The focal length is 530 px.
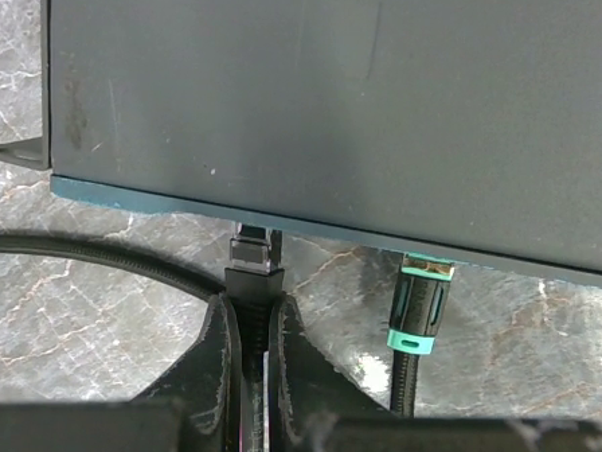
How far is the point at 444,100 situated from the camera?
0.302 feet

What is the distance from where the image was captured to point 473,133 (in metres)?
0.093

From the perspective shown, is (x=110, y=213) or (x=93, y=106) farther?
(x=110, y=213)

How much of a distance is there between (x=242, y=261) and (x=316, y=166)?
0.044 metres

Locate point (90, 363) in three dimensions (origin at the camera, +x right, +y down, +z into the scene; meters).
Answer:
(-0.070, 0.046, 0.170)

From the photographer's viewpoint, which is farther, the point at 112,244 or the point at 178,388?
the point at 112,244

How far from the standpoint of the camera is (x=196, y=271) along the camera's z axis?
0.508 ft

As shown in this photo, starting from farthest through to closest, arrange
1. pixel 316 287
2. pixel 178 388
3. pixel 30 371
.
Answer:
pixel 30 371, pixel 316 287, pixel 178 388

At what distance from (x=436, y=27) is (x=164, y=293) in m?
0.109

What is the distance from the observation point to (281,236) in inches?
5.46

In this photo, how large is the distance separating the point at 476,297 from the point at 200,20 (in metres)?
0.099

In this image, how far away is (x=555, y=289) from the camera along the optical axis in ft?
0.460

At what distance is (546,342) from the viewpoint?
5.67 inches

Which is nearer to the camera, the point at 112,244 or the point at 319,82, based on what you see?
the point at 319,82

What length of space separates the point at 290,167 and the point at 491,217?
0.037m

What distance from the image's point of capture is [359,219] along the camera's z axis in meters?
0.099

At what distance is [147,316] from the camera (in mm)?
162

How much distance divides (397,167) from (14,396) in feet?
0.532

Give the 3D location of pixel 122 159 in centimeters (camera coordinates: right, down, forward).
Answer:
(-3.6, -1.3, 10.3)

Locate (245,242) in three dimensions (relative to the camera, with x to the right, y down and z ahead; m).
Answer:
(-0.014, 0.004, 0.132)

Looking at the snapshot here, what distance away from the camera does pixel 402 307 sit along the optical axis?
128 mm

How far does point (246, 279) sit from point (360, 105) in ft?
0.187

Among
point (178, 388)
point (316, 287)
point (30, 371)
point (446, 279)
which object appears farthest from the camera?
point (30, 371)
